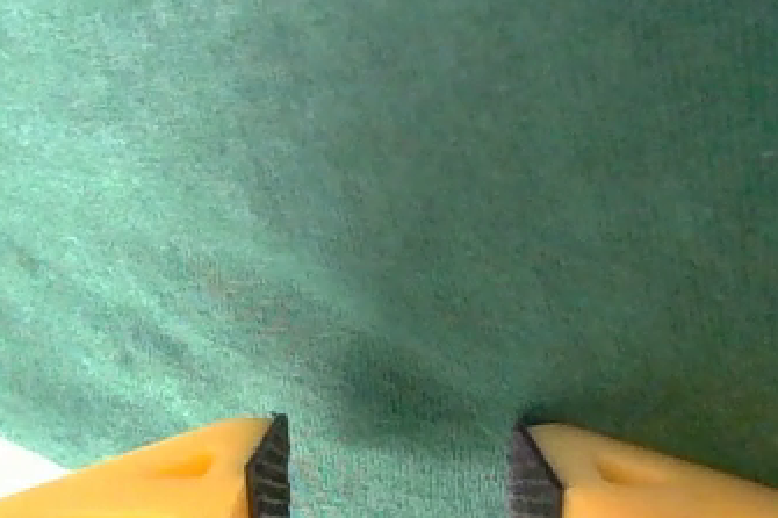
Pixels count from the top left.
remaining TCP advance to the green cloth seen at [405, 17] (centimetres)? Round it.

1

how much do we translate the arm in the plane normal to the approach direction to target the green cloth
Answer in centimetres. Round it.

left by 0; up by 4

